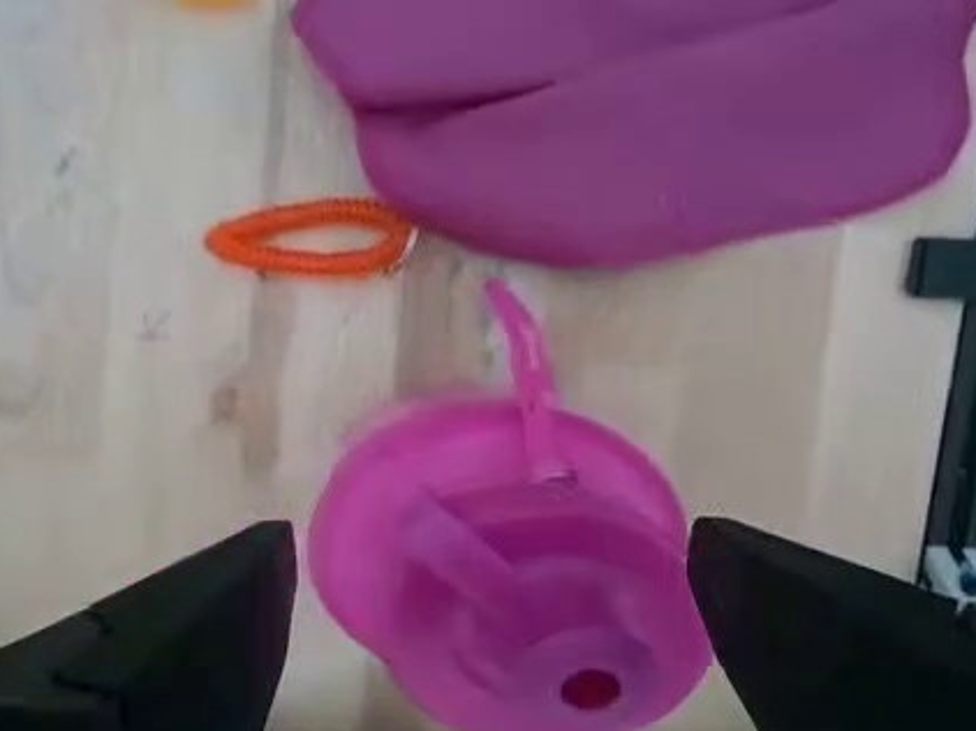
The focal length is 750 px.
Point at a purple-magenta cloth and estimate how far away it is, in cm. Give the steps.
Position in the image: (595, 130)
Endpoints: (357, 133), (965, 133)
Span in the image = 965 - 357 = 608 px
Physical span ≈ 17.0 cm
Depth = focal length × physical span / span in the image = 750 × 17.0 / 608 = 21.0 cm
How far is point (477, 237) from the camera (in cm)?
20.7
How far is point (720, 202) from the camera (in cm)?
20.3
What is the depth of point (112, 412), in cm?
20.7
